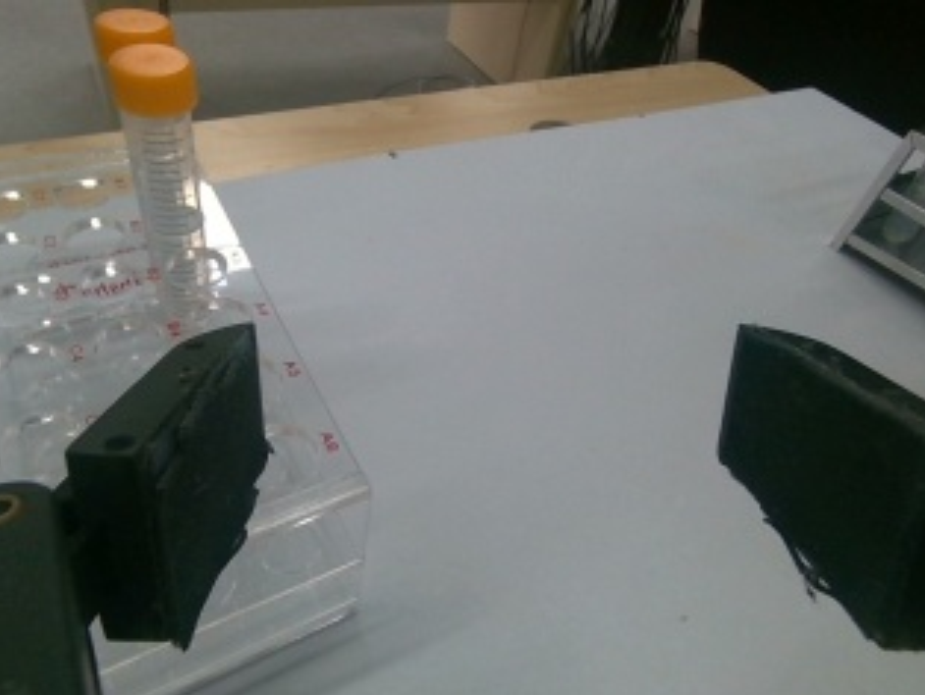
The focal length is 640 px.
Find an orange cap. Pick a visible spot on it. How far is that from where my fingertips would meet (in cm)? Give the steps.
Where the fingertips would meet: pixel (484, 389), depth ≈ 11.2 cm
Orange cap: pixel (151, 66), depth ≈ 16.3 cm
Ahead = object depth − fingertip depth = 16.3 − 11.2 = 5.1 cm
Right of the fingertips ≈ -8.0 cm
Down from the fingertips ≈ -8.0 cm
Straight-line distance = √(ahead² + right² + down²) = √(5.1² + (-8.0)² + (-8.0)²) = 12.4 cm
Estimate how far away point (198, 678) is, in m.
0.175
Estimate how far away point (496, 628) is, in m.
0.197
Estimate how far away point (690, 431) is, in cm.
26.2
